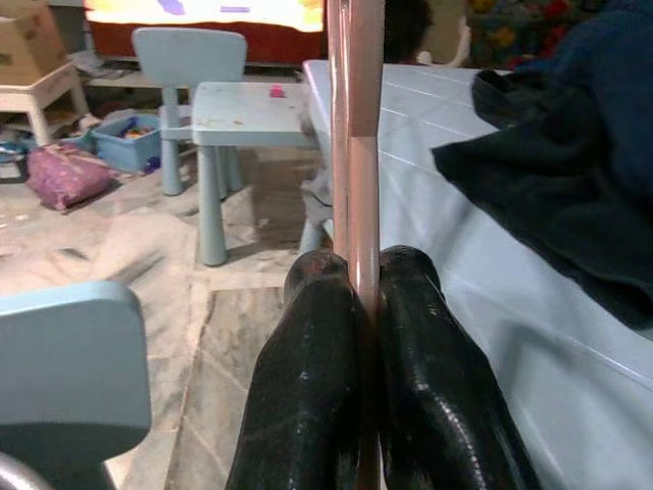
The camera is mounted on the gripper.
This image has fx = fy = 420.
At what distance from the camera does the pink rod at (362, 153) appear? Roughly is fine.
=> 9 centimeters
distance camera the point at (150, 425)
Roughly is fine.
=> 37 centimeters
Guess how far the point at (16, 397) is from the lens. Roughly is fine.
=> 30 centimeters
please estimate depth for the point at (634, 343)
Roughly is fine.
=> 16 centimeters
